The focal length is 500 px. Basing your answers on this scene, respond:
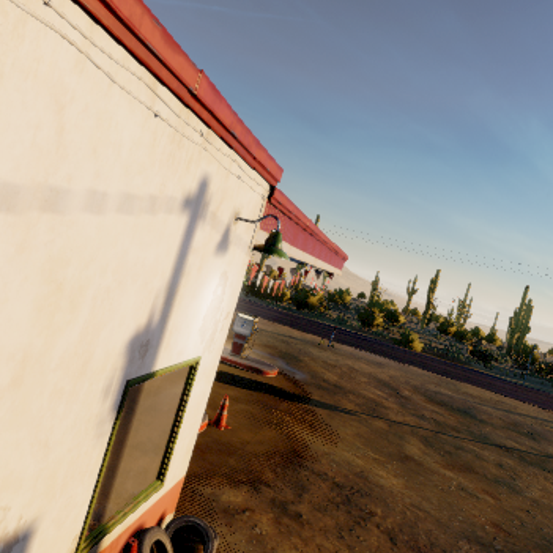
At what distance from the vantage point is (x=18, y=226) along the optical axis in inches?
97.6

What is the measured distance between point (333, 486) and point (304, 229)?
498 centimetres

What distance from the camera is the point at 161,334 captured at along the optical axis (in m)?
4.66

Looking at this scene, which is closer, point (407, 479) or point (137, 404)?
point (137, 404)

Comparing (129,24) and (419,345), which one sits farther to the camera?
(419,345)

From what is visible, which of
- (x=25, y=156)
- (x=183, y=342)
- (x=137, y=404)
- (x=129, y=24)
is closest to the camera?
(x=25, y=156)

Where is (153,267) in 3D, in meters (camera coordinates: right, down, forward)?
(-1.01, -0.09, 4.08)

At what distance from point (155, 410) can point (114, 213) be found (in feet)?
8.69

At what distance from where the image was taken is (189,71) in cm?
350

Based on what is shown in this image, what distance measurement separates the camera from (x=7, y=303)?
2577 mm

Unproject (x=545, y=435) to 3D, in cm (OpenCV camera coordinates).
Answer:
(1009, 592, 1995)

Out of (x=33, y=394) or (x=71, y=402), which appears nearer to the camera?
(x=33, y=394)

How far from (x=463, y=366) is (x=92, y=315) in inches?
1379

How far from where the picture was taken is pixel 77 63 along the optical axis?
2.52m

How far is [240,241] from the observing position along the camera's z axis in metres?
6.12

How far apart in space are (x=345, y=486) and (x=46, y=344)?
852 centimetres

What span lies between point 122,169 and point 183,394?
336 centimetres

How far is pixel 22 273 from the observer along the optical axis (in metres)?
2.62

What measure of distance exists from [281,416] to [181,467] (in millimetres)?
7143

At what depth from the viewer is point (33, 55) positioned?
2231 millimetres

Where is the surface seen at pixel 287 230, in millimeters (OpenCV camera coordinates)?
(167, -802, 8557)

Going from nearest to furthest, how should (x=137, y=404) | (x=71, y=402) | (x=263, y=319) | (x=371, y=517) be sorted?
1. (x=71, y=402)
2. (x=137, y=404)
3. (x=371, y=517)
4. (x=263, y=319)

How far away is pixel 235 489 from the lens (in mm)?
8675
